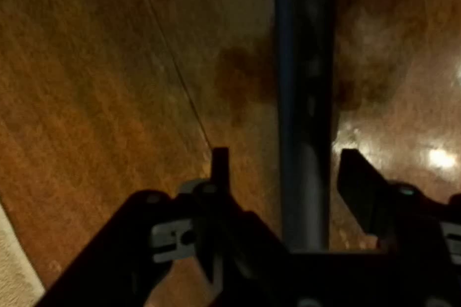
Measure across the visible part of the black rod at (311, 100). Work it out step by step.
True span ≈ 2.3 cm
Edge pixels: (278, 100), (332, 101)
Span in the image = √((332 − 278)² + (101 − 100)²) = 54 px
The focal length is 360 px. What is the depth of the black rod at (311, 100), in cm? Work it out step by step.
Depth = focal length × true span / span in the image = 360 × 2.3 / 54 = 15.3 cm
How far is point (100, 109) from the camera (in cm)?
20.2
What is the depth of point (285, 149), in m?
0.171
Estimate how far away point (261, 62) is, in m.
0.176
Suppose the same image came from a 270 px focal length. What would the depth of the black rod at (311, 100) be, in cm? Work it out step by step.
Depth = focal length × true span / span in the image = 270 × 2.3 / 54 = 11.5 cm
